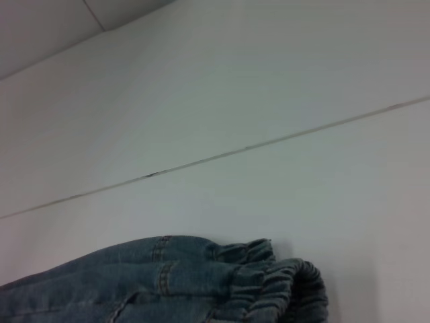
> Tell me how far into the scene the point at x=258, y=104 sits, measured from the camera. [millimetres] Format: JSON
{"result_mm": 452}
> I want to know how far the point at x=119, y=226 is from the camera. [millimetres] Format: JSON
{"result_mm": 409}
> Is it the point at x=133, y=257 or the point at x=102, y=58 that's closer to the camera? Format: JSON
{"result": "point at x=133, y=257"}
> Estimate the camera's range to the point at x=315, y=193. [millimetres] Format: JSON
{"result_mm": 322}
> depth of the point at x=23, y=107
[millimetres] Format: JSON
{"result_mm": 846}
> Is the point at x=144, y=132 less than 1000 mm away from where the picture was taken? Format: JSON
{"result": true}
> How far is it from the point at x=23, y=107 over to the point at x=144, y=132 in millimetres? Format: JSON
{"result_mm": 449}
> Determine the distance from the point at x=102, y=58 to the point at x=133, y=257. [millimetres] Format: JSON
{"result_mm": 601}
